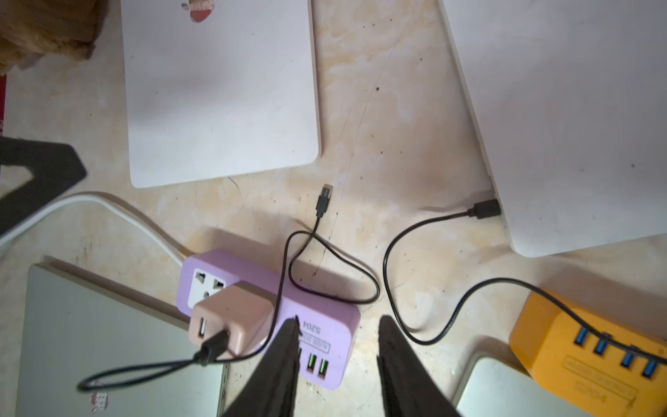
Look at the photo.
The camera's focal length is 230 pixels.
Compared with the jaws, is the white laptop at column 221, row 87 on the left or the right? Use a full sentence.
The side of the gripper that the white laptop at column 221, row 87 is on is the left.
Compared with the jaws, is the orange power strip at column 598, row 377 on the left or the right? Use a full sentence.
The side of the gripper that the orange power strip at column 598, row 377 is on is the right.
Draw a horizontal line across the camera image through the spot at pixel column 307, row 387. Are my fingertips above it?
Yes.
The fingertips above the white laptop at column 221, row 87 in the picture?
No.
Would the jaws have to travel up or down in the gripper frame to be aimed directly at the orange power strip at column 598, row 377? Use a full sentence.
In gripper coordinates, the vertical direction toward the orange power strip at column 598, row 377 is down.
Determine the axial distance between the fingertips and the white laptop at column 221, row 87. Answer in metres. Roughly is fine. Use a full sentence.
The forward distance from the fingertips along the approach axis to the white laptop at column 221, row 87 is 0.17 metres.
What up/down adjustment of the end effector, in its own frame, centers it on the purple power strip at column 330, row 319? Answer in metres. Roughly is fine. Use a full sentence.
The gripper's vertical error to the purple power strip at column 330, row 319, expressed in its own frame, is 0.06 metres down.
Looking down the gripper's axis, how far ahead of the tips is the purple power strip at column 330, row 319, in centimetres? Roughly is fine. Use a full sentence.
Along the tool axis, the purple power strip at column 330, row 319 sits beyond the tool tip by 5 centimetres.
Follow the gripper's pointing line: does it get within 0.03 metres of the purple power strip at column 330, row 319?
no
